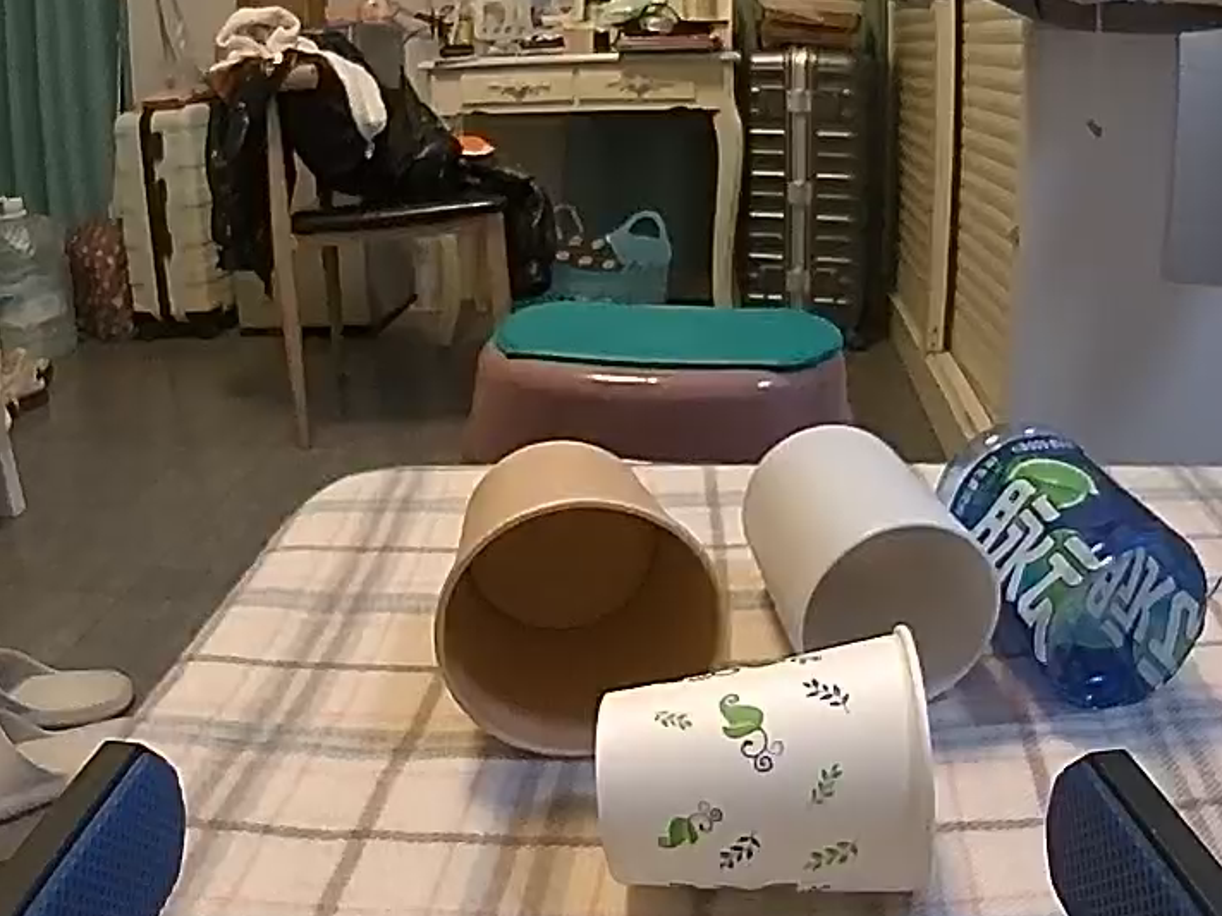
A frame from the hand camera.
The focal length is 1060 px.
Q: Which side of the plain white cup at (868, 561) would you tap to send it away from the middle of the picture, right or left?
A: Left
Q: Shove the blue cup at (1075, 595) away from the plain white cup at (868, 561): does it go right or left in this picture?
A: Right
